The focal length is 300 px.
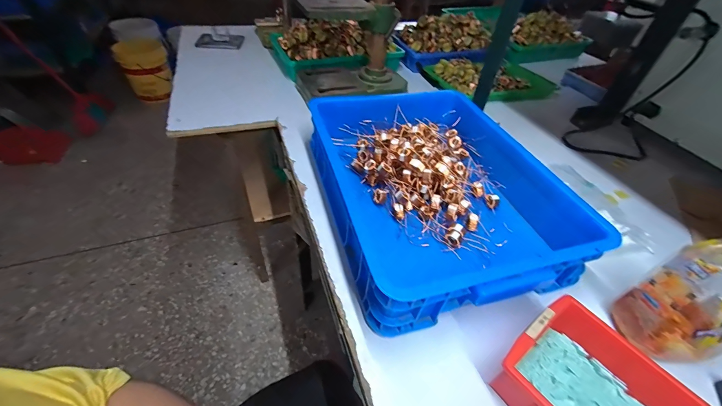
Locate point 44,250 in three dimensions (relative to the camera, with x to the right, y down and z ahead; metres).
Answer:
(-1.233, 0.186, 1.183)

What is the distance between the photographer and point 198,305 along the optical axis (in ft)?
3.59

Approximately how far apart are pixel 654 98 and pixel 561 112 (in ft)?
0.58

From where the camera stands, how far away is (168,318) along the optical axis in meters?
1.04

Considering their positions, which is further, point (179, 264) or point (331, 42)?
point (179, 264)

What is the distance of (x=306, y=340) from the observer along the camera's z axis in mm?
1043

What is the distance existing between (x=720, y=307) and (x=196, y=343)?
1.20 meters

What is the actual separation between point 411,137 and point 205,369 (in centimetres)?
95.7

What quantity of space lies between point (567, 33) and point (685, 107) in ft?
1.96

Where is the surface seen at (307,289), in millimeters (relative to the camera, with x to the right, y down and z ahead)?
(-177, 285, 1001)

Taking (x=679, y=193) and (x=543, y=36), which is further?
(x=543, y=36)

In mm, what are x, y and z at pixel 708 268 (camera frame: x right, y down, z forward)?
(342, 64, 299)

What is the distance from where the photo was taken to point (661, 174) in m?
0.65

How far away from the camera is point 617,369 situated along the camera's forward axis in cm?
34.1

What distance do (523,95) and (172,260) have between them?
1.35m

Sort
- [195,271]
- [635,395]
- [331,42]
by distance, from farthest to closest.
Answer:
[195,271] > [331,42] > [635,395]

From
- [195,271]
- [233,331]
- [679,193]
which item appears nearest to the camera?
[679,193]

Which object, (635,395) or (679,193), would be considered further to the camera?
(679,193)

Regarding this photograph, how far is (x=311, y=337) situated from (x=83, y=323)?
76.5 cm

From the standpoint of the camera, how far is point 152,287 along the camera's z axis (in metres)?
1.13

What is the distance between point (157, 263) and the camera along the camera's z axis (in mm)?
1182

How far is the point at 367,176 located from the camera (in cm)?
52.5

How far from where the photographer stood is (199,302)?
110.4 cm
